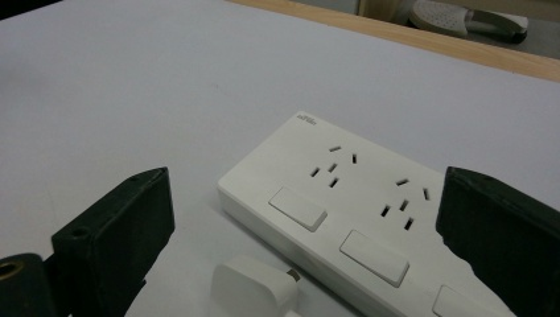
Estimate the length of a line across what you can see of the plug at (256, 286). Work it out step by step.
Real size: about 3.7 cm
Edge pixels: (211, 286), (296, 286)
Apparent size = 296 - 211 = 85 px
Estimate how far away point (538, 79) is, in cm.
26.2
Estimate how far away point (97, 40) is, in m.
0.356
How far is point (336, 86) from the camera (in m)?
0.268
